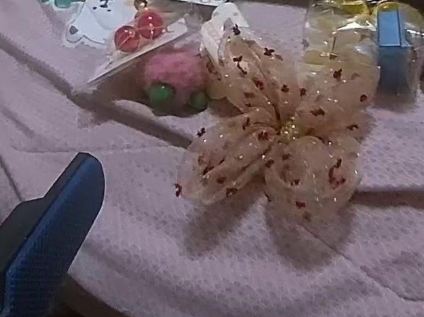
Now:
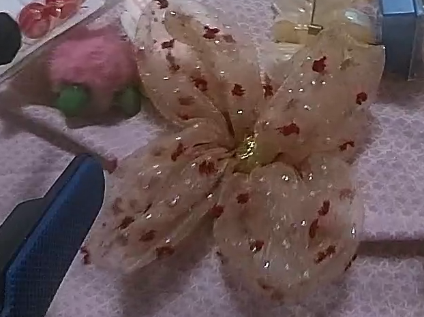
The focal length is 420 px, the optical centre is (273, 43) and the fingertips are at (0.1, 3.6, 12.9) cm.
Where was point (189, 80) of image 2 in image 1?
[252, 82]
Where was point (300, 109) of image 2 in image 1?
[324, 101]
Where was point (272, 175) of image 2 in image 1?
[305, 143]
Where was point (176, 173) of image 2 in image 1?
[242, 139]
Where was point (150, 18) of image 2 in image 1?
[226, 40]
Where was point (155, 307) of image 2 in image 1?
[212, 243]
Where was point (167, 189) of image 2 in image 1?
[236, 149]
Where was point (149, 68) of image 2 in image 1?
[227, 72]
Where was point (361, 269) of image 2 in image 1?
[361, 213]
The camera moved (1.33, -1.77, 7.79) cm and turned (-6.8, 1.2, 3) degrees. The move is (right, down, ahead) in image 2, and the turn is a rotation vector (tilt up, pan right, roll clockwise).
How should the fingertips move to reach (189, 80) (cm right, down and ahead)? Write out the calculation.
In image 1: (252, 82)
Lens distortion: small
Corrected for the turn = (252, 82) rotated by (6.8, -1.2, -3) degrees = (244, 33)
Shift in x = 244 − 189 = 55 px
Pixels from centre = 244 − 273 = -29 px
Depth = (focal length × move right − pixels from centre × move ahead) / shift = (420 × 1.33 − (-29) × 7.79) / 55 = (558.6 − (-225.91)) / 55 = 784.51 / 55 = 14.3 cm
Right of the camera = (x − centre x) × depth / focal length = (189 − 273) × 14.3 / 420 = -2.9 cm
Down from the camera = (y − centre y) × depth / focal length = (80 − 43) × 14.3 / 420 = 1.3 cm
Offset = (right, down, depth) − fingertips = (-2.9, 1.3, 14.3) − (0.1, 3.6, 12.9) = (-3.0, -2.3, 1.4) cm
Would the fingertips close on that exact spot? no
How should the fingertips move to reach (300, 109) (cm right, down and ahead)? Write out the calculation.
In image 1: (324, 101)
Lens distortion: small
Corrected for the turn = (324, 101) rotated by (6.8, -1.2, -3) degrees = (316, 48)
Shift in y = 48 − 109 = -61 px
Pixels from centre = 48 − 43 = 5 px
Depth = (focal length × move down − pixels from centre × move ahead) / shift = (420 × (-1.77) − 5 × 7.79) / (-61) = (-743.4 − 38.95) / (-61) = -782.35 / (-61) = 12.8 cm
Right of the camera = (x − centre x) × depth / focal length = (300 − 273) × 12.8 / 420 = 0.8 cm
Down from the camera = (y − centre y) × depth / focal length = (109 − 43) × 12.8 / 420 = 2.0 cm
Offset = (right, down, depth) − fingertips = (0.8, 2.0, 12.8) − (0.1, 3.6, 12.9) = (0.7, -1.6, -0.1) cm
Would the fingertips close on that exact spot? maybe
